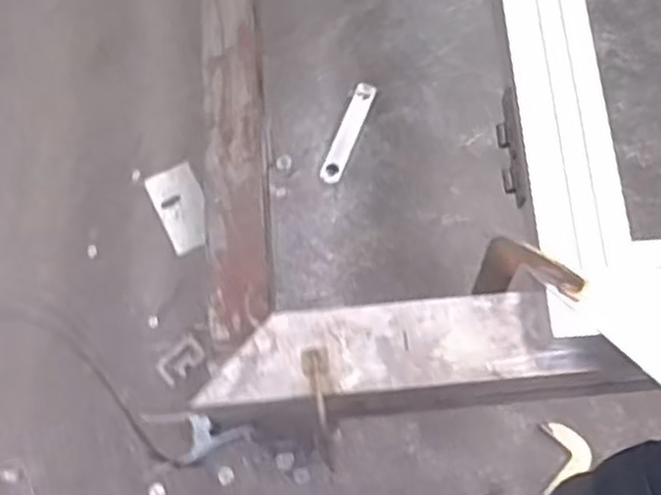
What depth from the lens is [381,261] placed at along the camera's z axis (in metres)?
1.554

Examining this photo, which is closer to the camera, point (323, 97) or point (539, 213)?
point (539, 213)

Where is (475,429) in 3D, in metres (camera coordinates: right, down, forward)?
(0.273, 0.343, 1.427)

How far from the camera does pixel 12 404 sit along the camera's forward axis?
151.6 centimetres

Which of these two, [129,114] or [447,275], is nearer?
[447,275]

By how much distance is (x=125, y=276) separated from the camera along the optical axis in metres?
1.578

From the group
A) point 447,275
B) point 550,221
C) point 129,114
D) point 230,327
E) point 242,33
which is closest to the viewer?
point 550,221

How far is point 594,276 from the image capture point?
32.28 inches

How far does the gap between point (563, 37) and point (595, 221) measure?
242 millimetres

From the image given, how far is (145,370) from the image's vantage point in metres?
1.522

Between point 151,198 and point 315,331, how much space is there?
33.27 inches

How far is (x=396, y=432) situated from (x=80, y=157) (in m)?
0.893

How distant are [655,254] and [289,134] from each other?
3.246ft

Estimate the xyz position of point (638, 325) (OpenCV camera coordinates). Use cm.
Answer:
(32.5, 8.2, 79.4)

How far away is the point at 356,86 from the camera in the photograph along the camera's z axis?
1.712 metres

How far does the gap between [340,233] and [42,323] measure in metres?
0.621

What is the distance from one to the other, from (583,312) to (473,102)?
0.929m

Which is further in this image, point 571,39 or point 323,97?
point 323,97

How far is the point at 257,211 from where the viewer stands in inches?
40.78

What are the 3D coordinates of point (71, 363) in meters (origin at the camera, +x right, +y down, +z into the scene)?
(-0.503, 0.227, 1.525)

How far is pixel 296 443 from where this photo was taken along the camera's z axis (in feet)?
4.652

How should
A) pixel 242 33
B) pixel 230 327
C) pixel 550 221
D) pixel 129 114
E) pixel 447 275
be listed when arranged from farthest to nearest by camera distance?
pixel 129 114 → pixel 447 275 → pixel 242 33 → pixel 230 327 → pixel 550 221

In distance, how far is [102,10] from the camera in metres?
1.865
